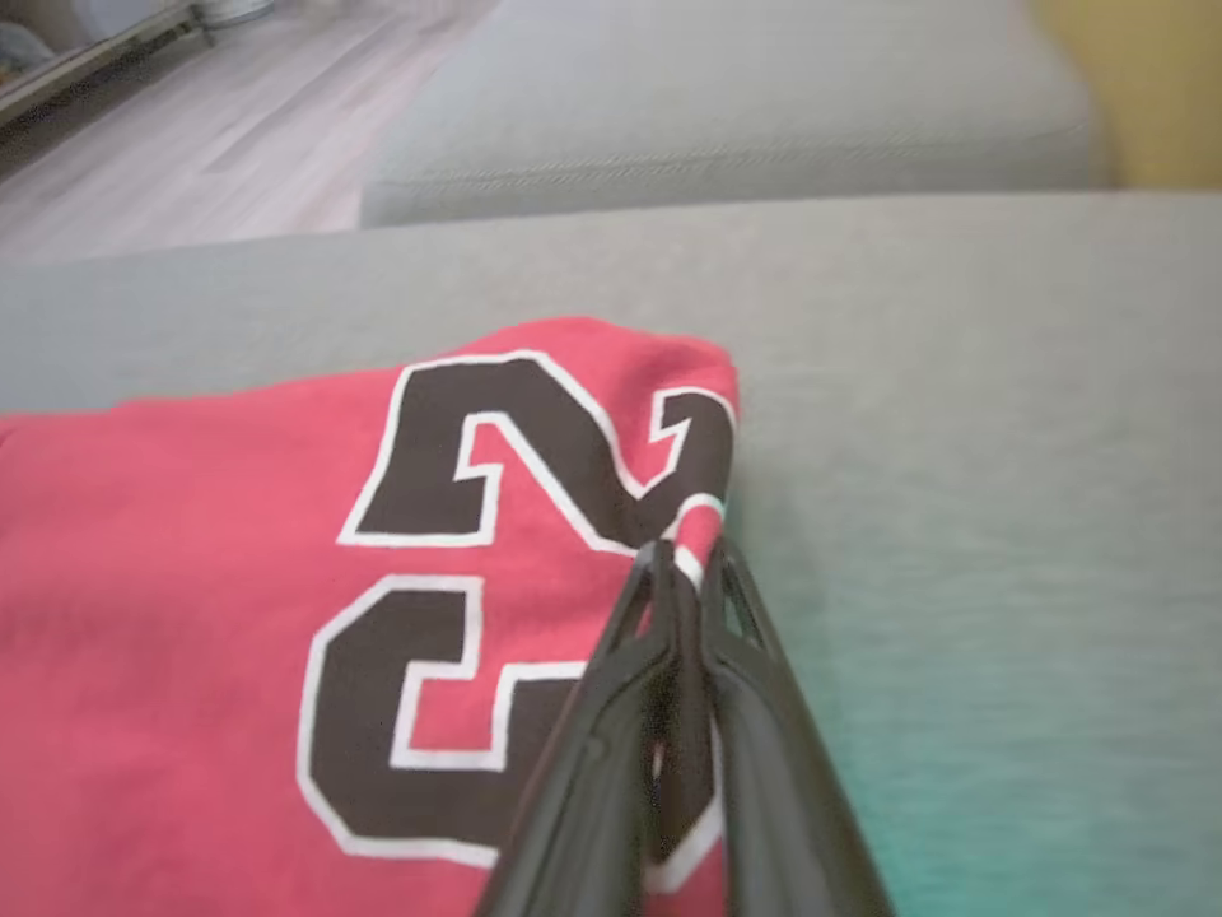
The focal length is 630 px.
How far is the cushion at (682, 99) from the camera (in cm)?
46.7
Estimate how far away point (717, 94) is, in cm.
42.9
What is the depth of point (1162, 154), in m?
0.398
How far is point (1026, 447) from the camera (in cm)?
16.6
